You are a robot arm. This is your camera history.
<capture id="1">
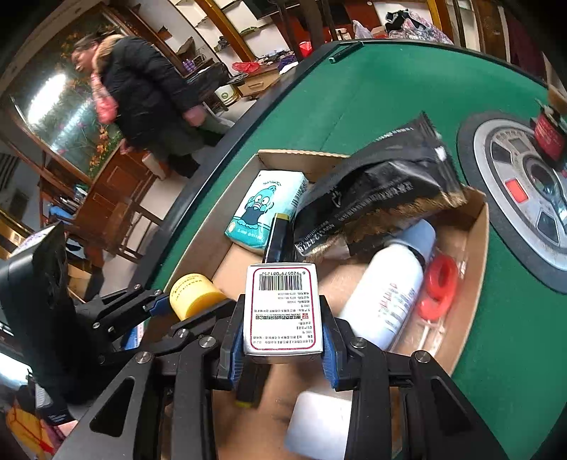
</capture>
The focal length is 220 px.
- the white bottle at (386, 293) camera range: 3.7 inches
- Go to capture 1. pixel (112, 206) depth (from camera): 80.9 inches
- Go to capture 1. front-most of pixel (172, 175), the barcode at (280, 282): the barcode at (280, 282)
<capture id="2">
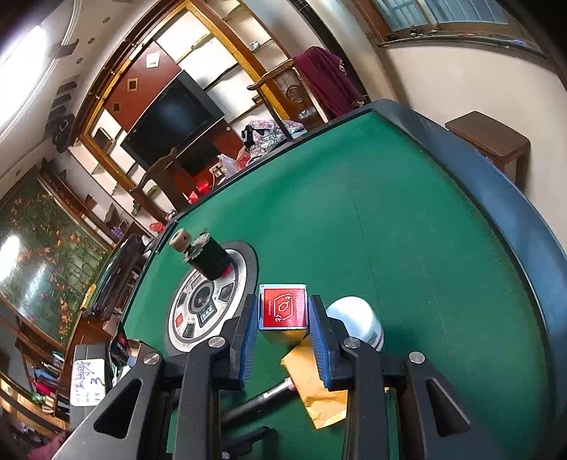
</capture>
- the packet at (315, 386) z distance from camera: 5.3 inches
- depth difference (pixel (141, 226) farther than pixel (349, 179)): 101.3 inches
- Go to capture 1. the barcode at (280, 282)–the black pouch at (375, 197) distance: 2.4 inches
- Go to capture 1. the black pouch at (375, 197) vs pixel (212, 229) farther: pixel (212, 229)
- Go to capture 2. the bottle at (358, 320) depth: 5.0 inches
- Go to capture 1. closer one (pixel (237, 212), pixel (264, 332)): pixel (264, 332)
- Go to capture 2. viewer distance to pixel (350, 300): 5.4 inches
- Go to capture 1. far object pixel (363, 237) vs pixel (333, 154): pixel (333, 154)
